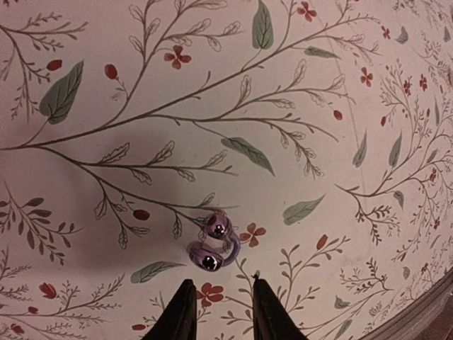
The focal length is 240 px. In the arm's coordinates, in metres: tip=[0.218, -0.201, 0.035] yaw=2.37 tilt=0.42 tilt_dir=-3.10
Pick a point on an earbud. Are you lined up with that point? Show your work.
Earbud: pixel (209, 261)
Going straight down, the gripper lands at: (208, 256)
Gap right in the image ≈ 0.001 m
Gap up in the image ≈ -0.004 m
Image right, in the arm's axes = (cos(yaw), sin(yaw)) = (cos(2.37), sin(2.37)) = (-0.717, 0.697)
Image up, in the arm's axes = (-sin(yaw), cos(yaw)) = (-0.697, -0.717)
Move = gap right × image right + gap up × image up = 0.001 × (-0.717, 0.697) + (-0.004) × (-0.697, -0.717) = (0.002, 0.004) m
Target = tip + move = (0.218, -0.201) + (0.002, 0.004) = (0.220, -0.197) m
Length of the move = √(0.002² + 0.004²) = 0.004 m
Lined up (within 0.02 m)? 0.004 < 0.02, so yes
